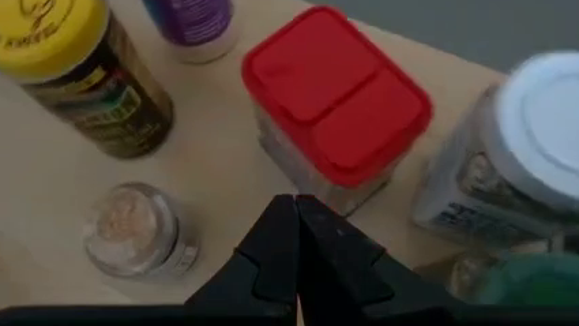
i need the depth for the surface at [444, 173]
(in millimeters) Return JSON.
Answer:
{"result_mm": 174}
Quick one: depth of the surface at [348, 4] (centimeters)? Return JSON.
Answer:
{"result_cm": 131.1}
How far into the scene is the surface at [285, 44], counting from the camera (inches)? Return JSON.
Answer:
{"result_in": 6.5}
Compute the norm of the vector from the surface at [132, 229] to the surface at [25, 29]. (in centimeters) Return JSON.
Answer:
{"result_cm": 8.1}
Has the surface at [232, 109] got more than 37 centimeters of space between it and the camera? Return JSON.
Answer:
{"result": false}
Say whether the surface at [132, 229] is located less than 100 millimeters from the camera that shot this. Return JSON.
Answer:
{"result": false}
